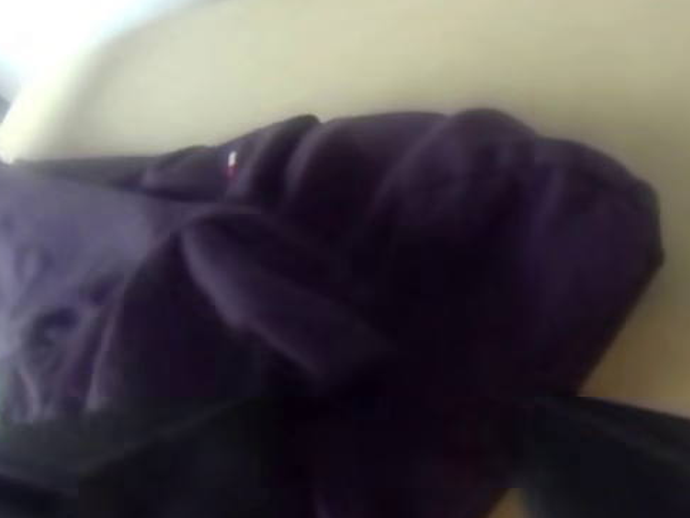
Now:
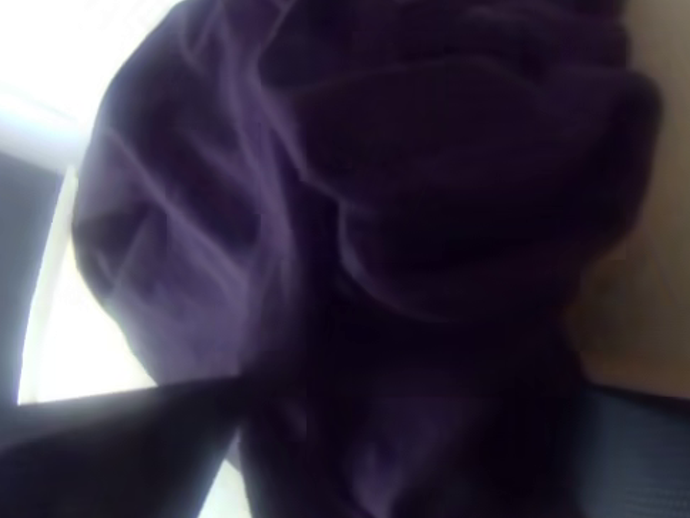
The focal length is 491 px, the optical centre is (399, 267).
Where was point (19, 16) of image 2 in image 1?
out of view
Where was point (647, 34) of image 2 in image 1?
[603, 367]
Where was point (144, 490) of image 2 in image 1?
on the gripper
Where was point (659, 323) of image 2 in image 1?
out of view
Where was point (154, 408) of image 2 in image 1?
on the gripper
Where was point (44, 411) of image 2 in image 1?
on the gripper
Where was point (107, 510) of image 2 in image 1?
on the gripper
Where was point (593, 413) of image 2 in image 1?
on the gripper
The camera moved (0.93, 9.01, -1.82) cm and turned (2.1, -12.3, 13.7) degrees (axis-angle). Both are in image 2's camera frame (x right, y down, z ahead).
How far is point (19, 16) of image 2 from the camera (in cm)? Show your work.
Match in image 1: out of view, so can't triangulate
Depth ≈ 55.6 cm
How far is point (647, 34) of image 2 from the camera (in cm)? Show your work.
Match in image 1: (603, 367)
Lens distortion: too large to triangulate
Depth ≈ 13.0 cm
